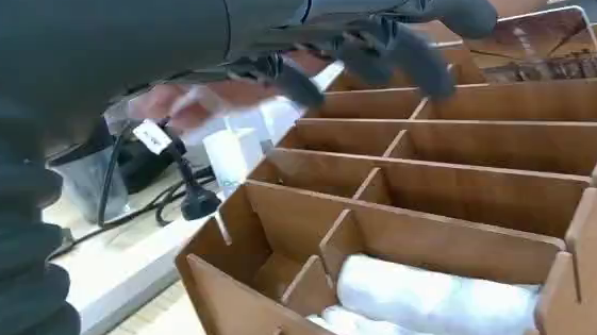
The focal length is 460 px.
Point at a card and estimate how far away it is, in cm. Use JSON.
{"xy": [542, 46], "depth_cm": 18.3}
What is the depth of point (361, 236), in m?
0.21
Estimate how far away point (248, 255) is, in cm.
28.1
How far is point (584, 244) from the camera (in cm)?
14.1
